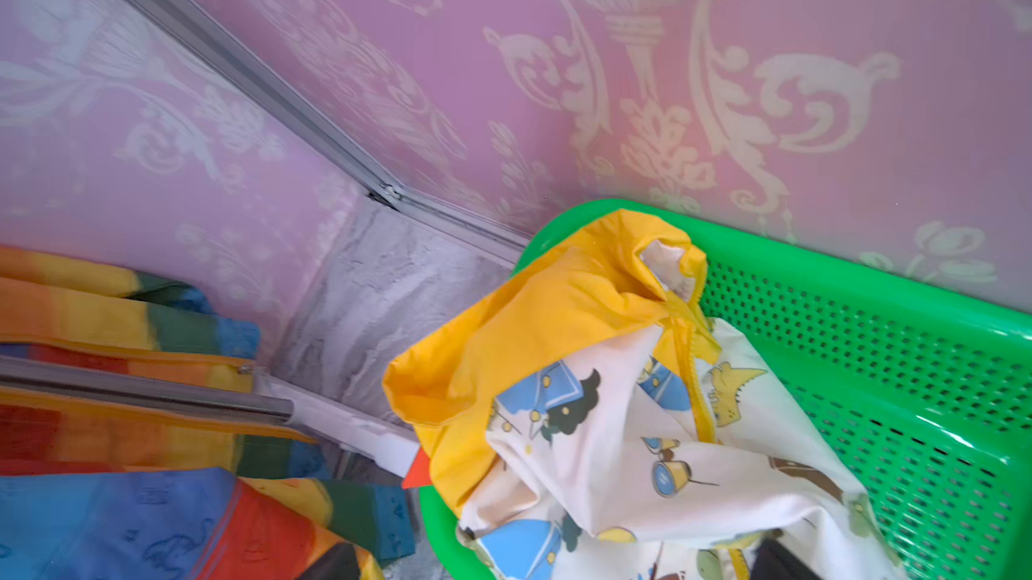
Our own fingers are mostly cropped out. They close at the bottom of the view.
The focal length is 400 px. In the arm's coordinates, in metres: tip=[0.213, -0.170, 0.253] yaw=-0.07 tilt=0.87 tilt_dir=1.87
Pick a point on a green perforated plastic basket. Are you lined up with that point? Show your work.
Green perforated plastic basket: at (969, 419)
Where the gripper would land if lowered straight down: (645, 525)
Offset right in the picture ≈ 0.177 m
Offset up in the picture ≈ 0.055 m
Picture right, in the arm's axes = (cos(yaw), sin(yaw)) = (cos(-0.07), sin(-0.07)) = (0.998, -0.070)
Picture up, in the arm's axes = (-sin(yaw), cos(yaw)) = (0.070, 0.998)
Move = offset right × picture right + offset up × picture up = 0.177 × (0.998, -0.070) + 0.055 × (0.070, 0.998) = (0.180, 0.043) m
Goal = tip + move = (0.213, -0.170) + (0.180, 0.043) = (0.393, -0.127) m
Distance to move = √(0.180² + 0.043²) = 0.185 m
Lined up (within 0.02 m)? 0.185 ≥ 0.02, so no
